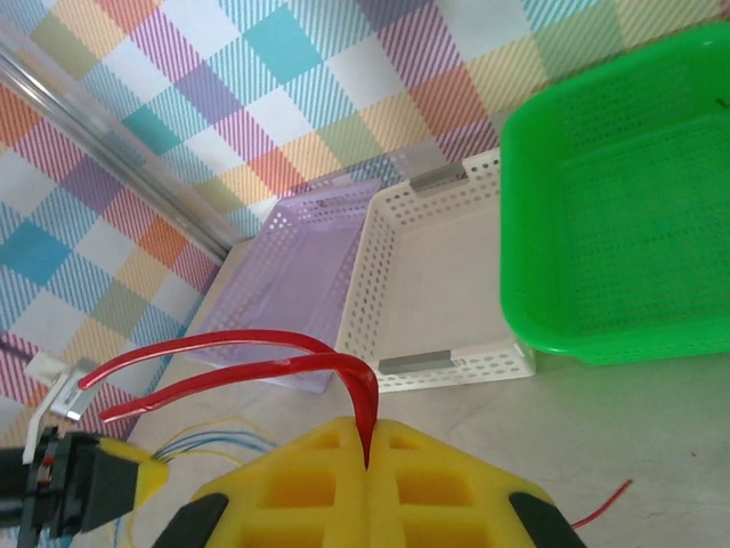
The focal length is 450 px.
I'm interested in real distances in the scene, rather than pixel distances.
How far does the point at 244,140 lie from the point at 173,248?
33.9cm

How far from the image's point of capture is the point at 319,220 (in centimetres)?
84.2

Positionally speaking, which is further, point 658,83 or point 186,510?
point 658,83

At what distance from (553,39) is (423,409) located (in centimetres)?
46.4

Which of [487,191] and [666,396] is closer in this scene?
[666,396]

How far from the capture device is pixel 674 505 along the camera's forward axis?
12.95 inches

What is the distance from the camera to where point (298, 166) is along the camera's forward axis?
31.93 inches

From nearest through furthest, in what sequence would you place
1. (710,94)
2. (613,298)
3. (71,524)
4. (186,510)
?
(186,510) → (71,524) → (613,298) → (710,94)

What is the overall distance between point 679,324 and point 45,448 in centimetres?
47.2

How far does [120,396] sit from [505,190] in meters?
0.786

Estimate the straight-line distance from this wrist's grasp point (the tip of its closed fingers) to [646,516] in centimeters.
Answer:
35.4

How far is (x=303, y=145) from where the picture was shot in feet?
2.525

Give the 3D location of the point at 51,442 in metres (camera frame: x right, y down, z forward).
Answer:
(-0.236, 0.128, 0.340)

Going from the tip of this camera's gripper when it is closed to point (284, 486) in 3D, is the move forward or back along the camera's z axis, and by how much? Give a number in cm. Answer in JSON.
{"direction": "back", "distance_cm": 2.2}

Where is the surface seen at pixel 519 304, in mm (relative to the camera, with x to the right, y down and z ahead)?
(142, 25, 397)

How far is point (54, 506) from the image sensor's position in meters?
0.315

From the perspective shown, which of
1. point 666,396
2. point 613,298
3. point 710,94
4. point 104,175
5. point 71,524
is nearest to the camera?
point 71,524

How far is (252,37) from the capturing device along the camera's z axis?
2.078 feet

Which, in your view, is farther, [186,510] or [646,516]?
[646,516]

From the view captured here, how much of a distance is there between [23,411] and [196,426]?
291mm

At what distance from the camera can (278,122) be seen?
0.745 meters

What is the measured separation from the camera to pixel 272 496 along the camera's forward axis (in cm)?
6.7

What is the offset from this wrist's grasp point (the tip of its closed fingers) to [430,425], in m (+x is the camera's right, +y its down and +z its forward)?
(0.075, 0.125, 0.388)

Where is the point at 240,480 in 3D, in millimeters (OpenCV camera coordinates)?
(-18, 31, 68)

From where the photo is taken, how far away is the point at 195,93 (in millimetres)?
738

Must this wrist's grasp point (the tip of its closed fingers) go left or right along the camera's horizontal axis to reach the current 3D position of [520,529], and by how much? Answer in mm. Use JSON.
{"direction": "right", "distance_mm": 18}

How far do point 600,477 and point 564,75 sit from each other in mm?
470
